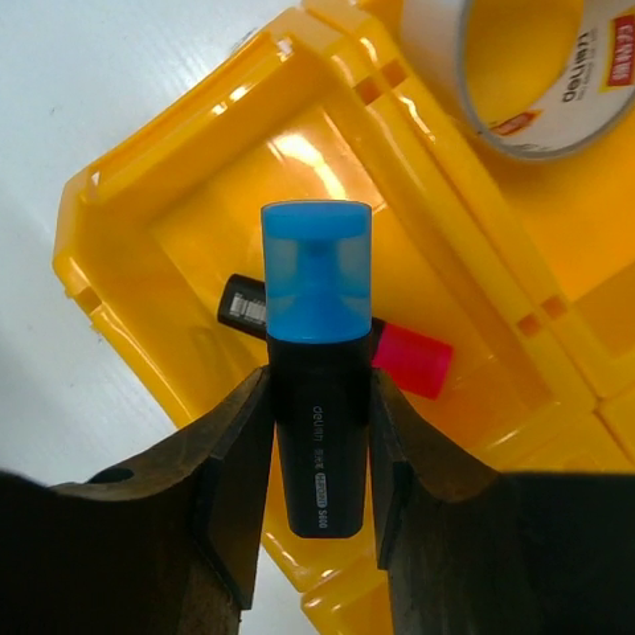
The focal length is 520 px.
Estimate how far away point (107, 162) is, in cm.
20.5
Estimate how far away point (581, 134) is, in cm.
19.4
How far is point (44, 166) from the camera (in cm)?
24.2
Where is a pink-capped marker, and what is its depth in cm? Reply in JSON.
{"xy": [410, 360], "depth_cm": 22.4}
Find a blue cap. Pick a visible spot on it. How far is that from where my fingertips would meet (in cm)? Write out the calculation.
Where the fingertips would meet: at (320, 380), depth ≈ 14.9 cm
Blue cap: at (316, 271), depth ≈ 11.9 cm
Ahead = object depth - fingertip depth = 11.9 - 14.9 = -3.0 cm
Right of the fingertips ≈ 0.0 cm
Down from the fingertips ≈ -2.9 cm
Total distance = √(ahead² + right² + down²) = √((-3.0)² + 0.0² + (-2.9)²) = 4.2 cm
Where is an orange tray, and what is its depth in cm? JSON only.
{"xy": [91, 265], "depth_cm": 17.2}
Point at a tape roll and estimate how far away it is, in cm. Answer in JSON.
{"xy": [562, 80], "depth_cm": 22.0}
